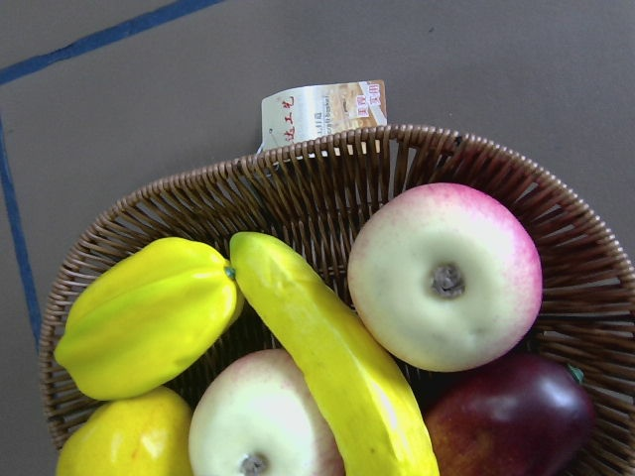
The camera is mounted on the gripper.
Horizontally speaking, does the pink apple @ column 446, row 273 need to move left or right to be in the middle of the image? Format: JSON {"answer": "left"}
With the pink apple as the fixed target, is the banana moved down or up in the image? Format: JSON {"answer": "up"}
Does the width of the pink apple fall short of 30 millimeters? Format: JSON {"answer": false}
